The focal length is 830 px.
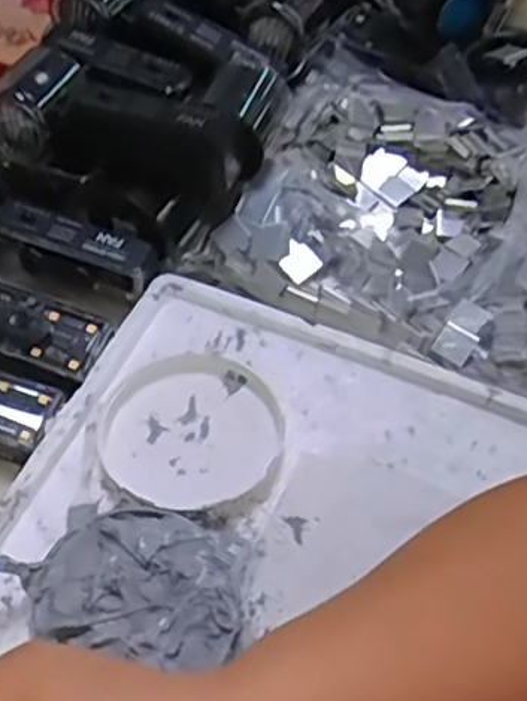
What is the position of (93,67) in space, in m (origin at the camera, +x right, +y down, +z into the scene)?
(-0.107, -0.177, 0.518)

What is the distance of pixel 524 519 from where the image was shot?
12.96 inches

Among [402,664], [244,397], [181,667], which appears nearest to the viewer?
[402,664]

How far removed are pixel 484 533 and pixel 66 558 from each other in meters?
0.200

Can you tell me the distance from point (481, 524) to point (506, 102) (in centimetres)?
33.4

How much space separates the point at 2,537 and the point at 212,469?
11.5 cm

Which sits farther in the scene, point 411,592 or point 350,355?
point 350,355

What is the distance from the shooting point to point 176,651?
383 millimetres

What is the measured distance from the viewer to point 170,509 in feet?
1.381

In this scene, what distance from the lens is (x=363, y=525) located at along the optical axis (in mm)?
428

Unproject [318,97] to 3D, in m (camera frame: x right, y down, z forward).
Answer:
(0.034, -0.160, 0.535)

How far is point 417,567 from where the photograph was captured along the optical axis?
321mm

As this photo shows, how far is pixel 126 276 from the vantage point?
49.8 centimetres

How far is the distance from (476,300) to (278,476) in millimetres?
156

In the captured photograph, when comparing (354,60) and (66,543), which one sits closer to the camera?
(66,543)

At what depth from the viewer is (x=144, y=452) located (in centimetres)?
45.1

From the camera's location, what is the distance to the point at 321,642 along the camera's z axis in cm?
29.4

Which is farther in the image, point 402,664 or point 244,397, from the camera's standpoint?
point 244,397

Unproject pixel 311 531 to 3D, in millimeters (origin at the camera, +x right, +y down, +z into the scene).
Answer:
(24, 92, 426)

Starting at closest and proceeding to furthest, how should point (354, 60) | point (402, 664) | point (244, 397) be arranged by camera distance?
point (402, 664) < point (244, 397) < point (354, 60)

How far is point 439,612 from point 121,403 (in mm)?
228

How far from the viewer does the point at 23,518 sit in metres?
0.428

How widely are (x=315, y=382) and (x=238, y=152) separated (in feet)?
0.480
